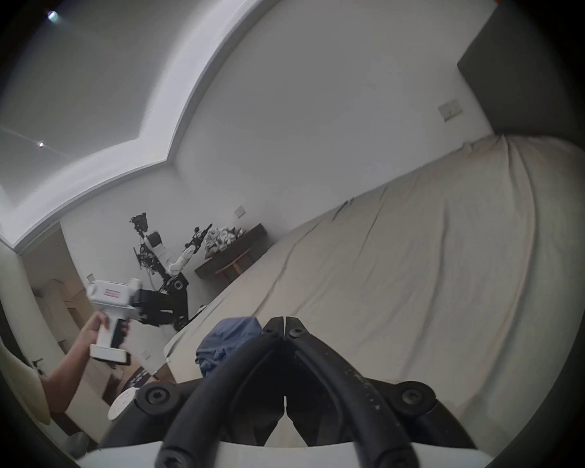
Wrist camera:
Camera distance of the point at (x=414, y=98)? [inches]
Roughly 32.1 inches.
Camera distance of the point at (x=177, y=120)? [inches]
Roughly 69.4 inches.
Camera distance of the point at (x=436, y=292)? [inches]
Roughly 9.8 inches.
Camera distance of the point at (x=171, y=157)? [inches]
Roughly 86.8 inches.
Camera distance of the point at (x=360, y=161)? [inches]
Roughly 48.2 inches.
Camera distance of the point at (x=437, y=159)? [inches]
Roughly 36.3 inches.
